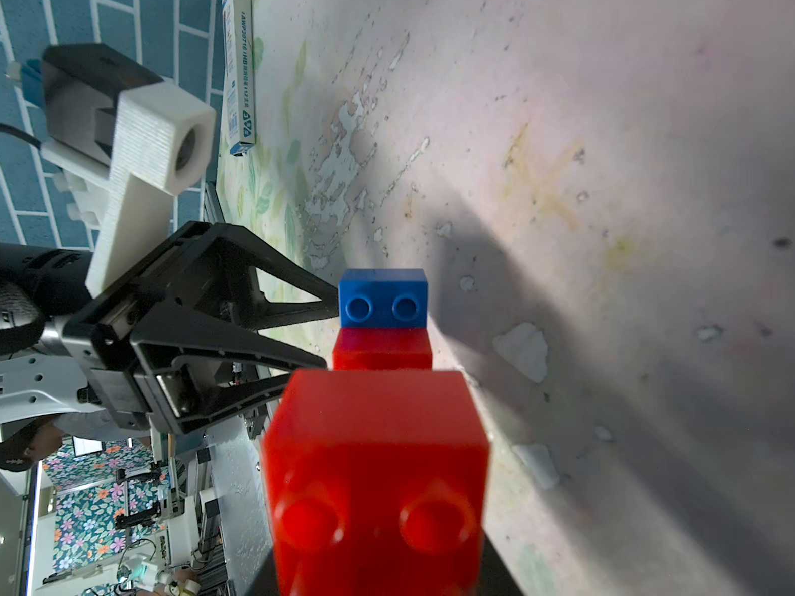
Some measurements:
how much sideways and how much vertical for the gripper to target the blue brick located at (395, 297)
Roughly 0.8 cm to the right and 3.8 cm up.

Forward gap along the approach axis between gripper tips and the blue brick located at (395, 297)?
Still 4.0 cm.

